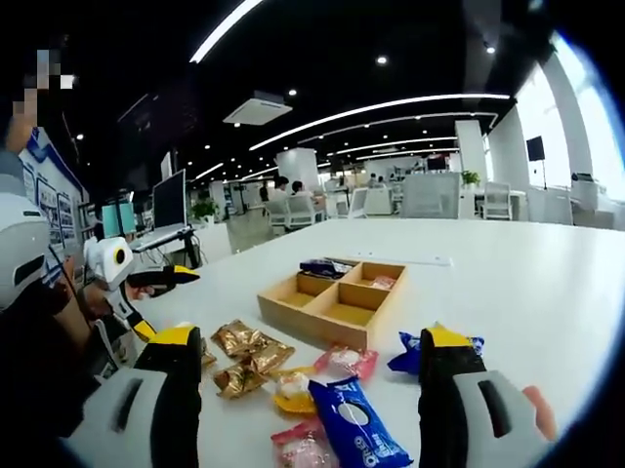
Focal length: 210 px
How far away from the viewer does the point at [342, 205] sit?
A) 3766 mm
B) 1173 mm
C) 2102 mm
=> A)
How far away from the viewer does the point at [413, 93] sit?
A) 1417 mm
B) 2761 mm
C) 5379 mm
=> B)
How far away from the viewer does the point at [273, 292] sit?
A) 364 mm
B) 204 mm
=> A)
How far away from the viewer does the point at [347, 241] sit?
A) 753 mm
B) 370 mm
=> A)
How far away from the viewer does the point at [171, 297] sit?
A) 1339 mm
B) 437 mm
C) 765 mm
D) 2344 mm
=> B)
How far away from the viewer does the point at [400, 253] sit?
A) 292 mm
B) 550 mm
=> B)
